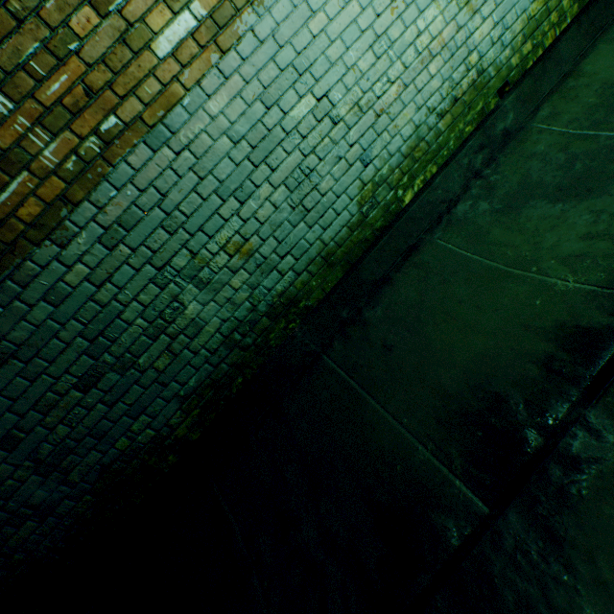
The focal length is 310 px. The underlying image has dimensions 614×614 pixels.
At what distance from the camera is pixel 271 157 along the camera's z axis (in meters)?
2.08

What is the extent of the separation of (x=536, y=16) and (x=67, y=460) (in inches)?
194

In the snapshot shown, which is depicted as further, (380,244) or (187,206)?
(380,244)

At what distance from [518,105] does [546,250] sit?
57.4 inches

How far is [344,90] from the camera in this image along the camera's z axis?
2137mm

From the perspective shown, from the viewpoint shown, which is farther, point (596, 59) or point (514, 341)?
point (596, 59)

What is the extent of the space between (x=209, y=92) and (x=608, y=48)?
3209mm

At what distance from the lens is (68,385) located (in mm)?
1988

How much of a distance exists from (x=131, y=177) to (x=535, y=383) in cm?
250

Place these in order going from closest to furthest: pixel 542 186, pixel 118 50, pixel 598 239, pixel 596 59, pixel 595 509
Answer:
pixel 595 509 < pixel 118 50 < pixel 598 239 < pixel 542 186 < pixel 596 59

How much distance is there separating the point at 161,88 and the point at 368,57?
1.41 meters

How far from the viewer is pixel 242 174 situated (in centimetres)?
204

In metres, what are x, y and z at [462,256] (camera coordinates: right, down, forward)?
(1.14, -0.37, 2.25)

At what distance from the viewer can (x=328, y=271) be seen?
7.98ft

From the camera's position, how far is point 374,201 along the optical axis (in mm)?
2424

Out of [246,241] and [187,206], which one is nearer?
[187,206]

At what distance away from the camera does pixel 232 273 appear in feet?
7.14

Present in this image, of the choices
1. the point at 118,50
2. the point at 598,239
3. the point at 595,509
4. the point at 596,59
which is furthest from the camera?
the point at 596,59

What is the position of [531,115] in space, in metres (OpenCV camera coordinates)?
(1.86, -1.59, 2.55)

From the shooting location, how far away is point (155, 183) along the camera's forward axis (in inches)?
73.9

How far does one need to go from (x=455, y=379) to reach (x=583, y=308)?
74cm

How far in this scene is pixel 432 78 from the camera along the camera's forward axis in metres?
2.34

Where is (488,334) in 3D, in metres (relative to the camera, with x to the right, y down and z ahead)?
(1.10, 0.17, 1.86)
